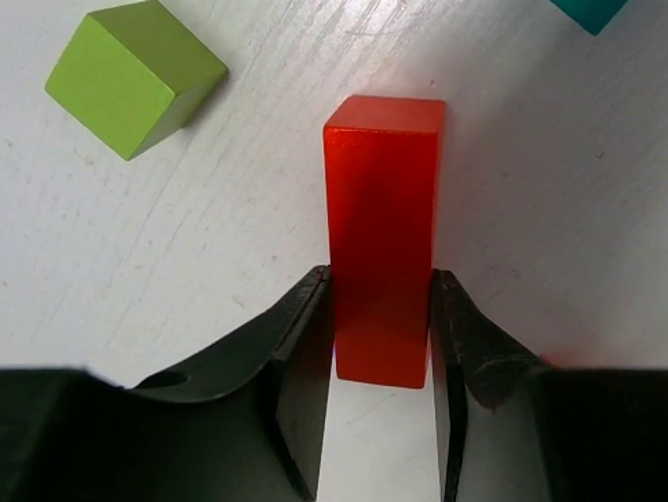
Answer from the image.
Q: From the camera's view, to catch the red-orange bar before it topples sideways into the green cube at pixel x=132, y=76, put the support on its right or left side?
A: left
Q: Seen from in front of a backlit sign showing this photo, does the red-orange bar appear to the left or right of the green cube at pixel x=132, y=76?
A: right
